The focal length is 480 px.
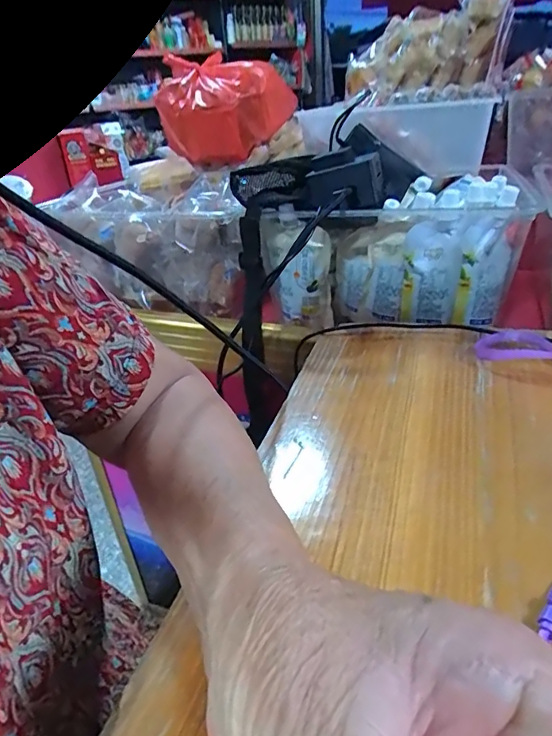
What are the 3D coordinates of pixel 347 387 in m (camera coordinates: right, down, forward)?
(0.057, 0.015, 0.379)

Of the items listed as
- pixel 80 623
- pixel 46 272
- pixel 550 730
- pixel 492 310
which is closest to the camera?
pixel 550 730

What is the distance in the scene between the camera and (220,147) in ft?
2.67

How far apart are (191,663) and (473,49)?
1091 millimetres

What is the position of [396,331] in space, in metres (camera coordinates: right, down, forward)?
(0.116, -0.035, 0.456)

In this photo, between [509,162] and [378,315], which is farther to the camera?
[509,162]

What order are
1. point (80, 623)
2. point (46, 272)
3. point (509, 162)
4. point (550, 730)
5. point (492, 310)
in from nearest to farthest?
point (550, 730), point (46, 272), point (80, 623), point (492, 310), point (509, 162)

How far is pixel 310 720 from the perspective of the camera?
86 mm

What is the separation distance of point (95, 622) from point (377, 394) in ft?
0.80

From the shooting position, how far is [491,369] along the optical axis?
1.242ft

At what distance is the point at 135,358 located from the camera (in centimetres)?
27.8

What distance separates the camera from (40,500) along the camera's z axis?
25.4 centimetres

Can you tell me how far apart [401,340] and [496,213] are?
17.0 cm

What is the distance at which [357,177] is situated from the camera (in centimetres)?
50.7

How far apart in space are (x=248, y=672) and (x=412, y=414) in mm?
264

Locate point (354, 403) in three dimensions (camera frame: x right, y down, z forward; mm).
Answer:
(59, 27, 361)

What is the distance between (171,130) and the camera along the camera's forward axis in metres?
0.83

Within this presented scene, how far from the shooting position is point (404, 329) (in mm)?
457

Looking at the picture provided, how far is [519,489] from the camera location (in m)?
0.26

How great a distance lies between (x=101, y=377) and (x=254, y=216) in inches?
11.71

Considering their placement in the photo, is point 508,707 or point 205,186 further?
point 205,186

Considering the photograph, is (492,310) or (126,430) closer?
(126,430)

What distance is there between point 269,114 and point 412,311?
48.5cm
